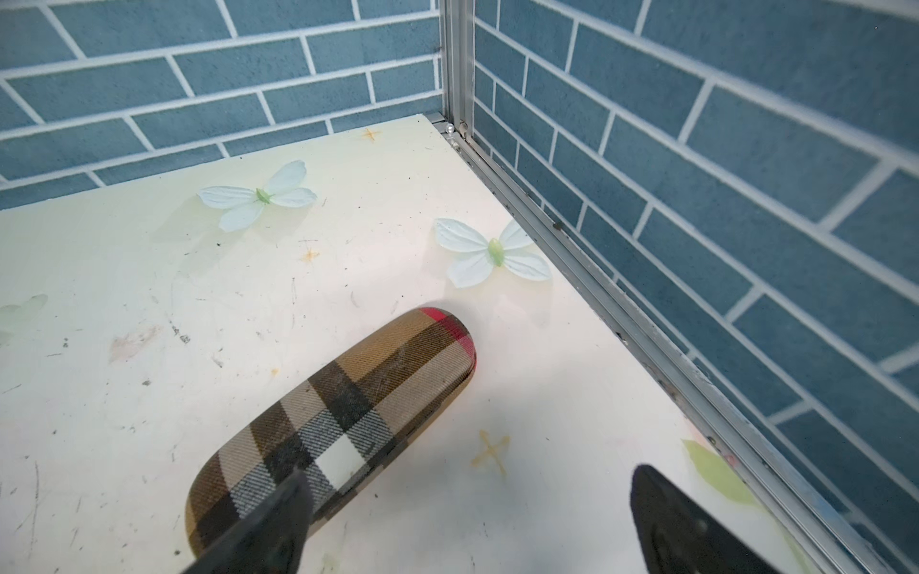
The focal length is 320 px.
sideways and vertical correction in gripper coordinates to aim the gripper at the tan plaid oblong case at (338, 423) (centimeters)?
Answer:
left 6.3 centimeters / down 3.8 centimeters
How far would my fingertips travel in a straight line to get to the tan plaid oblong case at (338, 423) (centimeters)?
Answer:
9.2 centimeters
